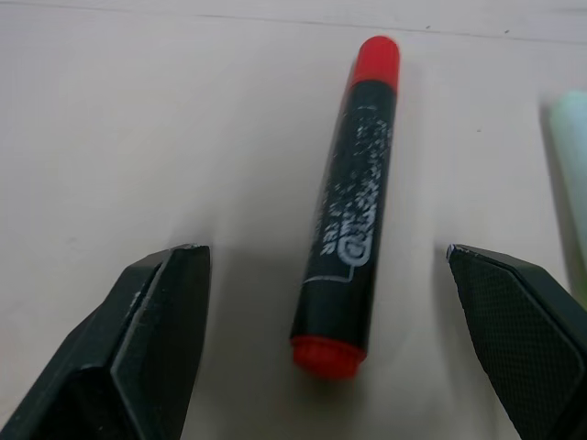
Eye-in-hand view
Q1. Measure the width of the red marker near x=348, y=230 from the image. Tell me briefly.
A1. Roughly 0.7in.

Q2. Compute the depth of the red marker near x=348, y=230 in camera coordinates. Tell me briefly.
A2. 3.6in or so.

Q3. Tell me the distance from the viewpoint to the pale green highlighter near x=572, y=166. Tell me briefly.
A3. Approximately 4.9in.

